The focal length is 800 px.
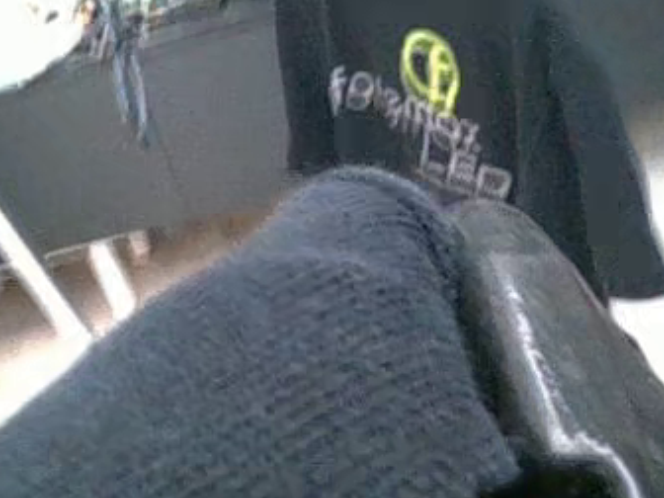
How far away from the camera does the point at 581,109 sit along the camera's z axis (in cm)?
58.2

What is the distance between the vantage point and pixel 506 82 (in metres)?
0.645

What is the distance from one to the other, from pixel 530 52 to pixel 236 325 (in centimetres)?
57.5

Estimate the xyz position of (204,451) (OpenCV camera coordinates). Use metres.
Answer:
(-0.011, 0.018, 0.068)

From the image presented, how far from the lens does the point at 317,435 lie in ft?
0.215

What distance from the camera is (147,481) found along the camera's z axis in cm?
6.8

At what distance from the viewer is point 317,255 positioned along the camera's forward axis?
66 millimetres

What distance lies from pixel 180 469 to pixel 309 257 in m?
0.022

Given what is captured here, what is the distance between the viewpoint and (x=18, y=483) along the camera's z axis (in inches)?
2.67

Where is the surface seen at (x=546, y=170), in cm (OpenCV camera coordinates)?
(17.4, -6.3, 64.1)

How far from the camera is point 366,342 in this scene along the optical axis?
0.063m

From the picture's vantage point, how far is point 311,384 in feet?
0.213

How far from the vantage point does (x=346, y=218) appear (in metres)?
0.072

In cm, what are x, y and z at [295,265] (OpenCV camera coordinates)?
(-0.3, 0.1, 6.5)
